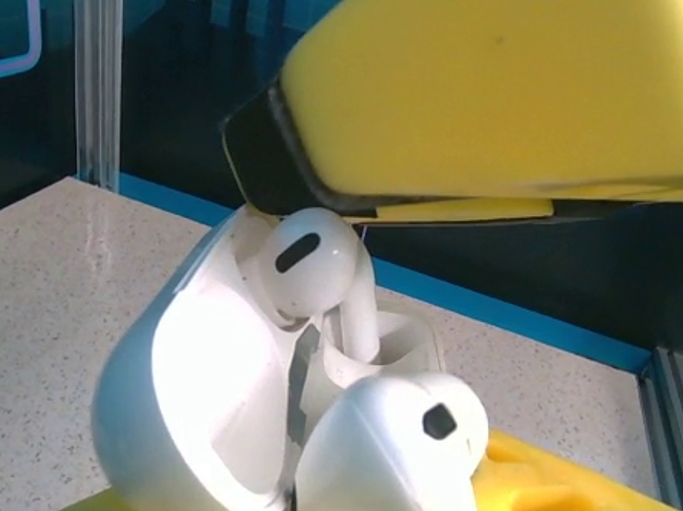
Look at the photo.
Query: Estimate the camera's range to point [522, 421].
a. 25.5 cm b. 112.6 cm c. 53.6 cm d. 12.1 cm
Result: c
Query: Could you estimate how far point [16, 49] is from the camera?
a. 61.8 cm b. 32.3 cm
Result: a
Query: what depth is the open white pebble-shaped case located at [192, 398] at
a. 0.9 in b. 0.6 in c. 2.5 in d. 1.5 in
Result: c
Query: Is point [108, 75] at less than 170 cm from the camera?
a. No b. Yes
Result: b
